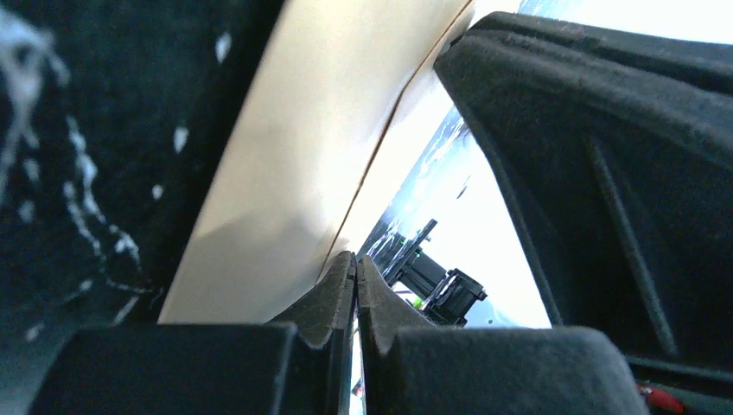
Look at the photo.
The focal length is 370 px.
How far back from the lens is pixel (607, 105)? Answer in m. 0.066
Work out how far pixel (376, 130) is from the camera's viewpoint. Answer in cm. 9.2
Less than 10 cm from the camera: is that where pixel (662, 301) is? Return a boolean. true
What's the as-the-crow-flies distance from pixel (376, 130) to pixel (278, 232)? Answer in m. 0.035
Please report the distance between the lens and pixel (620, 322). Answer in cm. 8.8
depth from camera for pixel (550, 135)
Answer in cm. 7.6
